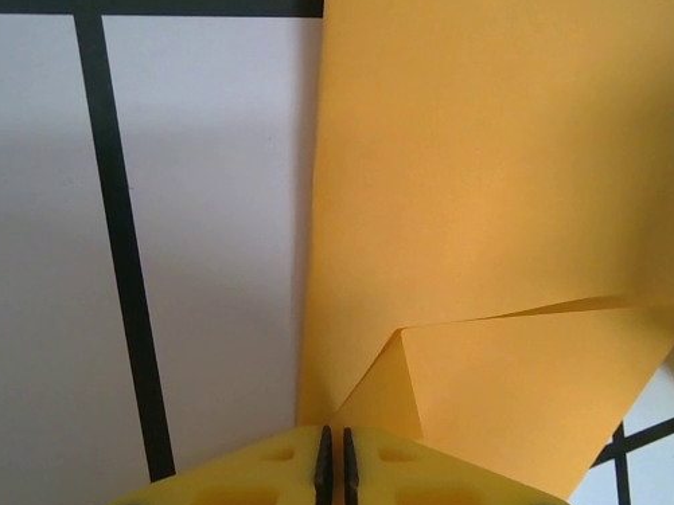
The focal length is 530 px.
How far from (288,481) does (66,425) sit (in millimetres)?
36

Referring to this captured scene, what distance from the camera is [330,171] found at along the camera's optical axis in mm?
93

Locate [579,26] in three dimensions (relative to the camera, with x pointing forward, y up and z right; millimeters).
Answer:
(114, 48, 52)

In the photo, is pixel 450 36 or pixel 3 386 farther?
pixel 450 36

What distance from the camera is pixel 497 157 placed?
0.105 meters

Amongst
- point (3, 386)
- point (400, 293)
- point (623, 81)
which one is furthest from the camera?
point (623, 81)

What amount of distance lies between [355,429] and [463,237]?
0.135 ft

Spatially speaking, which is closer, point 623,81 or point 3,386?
point 3,386

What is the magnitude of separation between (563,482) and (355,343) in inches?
2.27

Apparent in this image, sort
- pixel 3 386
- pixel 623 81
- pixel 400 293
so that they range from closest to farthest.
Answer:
1. pixel 3 386
2. pixel 400 293
3. pixel 623 81

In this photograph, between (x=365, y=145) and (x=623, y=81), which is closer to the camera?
(x=365, y=145)

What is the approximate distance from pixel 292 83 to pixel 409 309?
46mm

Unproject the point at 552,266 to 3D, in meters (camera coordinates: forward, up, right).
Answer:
(0.111, -0.003, 0.045)

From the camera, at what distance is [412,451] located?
8.0 centimetres

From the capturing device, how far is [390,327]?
0.097 meters

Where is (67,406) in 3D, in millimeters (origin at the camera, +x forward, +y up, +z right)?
(79, -23, -41)

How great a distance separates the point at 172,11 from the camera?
8.5 cm

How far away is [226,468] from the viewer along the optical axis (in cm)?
7.4

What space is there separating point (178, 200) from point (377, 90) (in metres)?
0.040

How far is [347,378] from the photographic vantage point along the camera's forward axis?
0.310 ft

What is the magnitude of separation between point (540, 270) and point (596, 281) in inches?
0.64

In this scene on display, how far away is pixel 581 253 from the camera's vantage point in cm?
11.5

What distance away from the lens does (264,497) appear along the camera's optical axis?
0.070m
